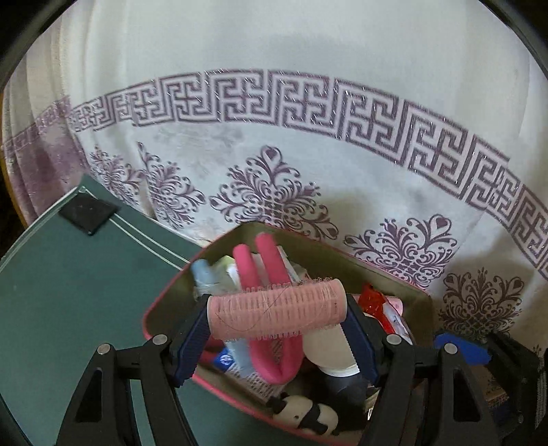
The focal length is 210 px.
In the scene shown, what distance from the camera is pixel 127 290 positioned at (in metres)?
0.21

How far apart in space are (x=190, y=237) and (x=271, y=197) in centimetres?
14.5

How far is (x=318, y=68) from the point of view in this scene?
0.373 feet

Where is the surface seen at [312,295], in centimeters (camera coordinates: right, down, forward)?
(1.7, 2.6, 9.9)

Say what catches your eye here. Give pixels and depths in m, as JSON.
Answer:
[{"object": "ribbed pink plastic hair roller", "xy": [276, 310], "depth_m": 0.095}, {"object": "crowded pink-rimmed tin box", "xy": [354, 272], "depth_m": 0.232}]

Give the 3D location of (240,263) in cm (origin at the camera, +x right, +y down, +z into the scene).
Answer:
(-3.0, 1.8, 16.9)

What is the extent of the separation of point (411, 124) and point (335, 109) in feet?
0.19

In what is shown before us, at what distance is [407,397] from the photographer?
1.64 inches

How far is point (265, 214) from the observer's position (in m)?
0.24

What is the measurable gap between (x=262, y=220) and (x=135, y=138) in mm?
186

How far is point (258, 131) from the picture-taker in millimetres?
165

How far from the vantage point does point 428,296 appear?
19.1 cm

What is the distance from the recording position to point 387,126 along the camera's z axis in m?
0.12

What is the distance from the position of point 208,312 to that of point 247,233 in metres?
0.16

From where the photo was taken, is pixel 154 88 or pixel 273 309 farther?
pixel 154 88

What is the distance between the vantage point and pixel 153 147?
0.18m

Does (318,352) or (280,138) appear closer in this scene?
(318,352)
